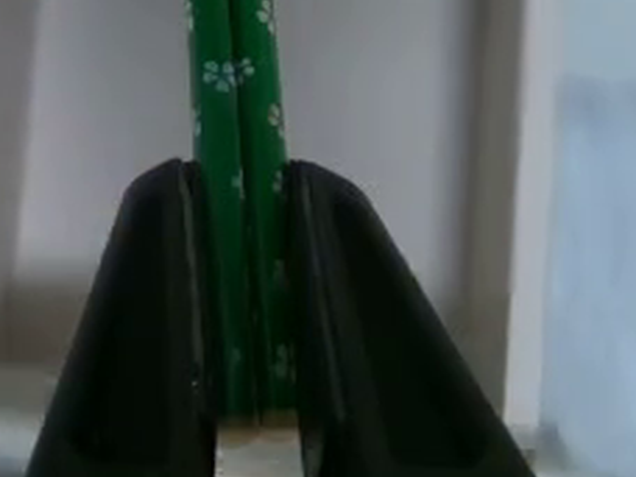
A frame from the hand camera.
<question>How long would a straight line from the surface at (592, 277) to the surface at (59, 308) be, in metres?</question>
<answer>I get 0.61 m.</answer>
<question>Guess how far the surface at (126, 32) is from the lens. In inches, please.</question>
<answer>Somewhere near 26 in.</answer>
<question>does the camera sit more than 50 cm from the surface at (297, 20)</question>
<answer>Yes.</answer>
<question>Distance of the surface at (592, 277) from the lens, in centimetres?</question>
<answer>Looks like 104 cm.</answer>
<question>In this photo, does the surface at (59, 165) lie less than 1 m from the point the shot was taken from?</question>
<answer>Yes.</answer>
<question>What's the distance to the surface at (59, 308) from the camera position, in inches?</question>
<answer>Around 26 in.</answer>
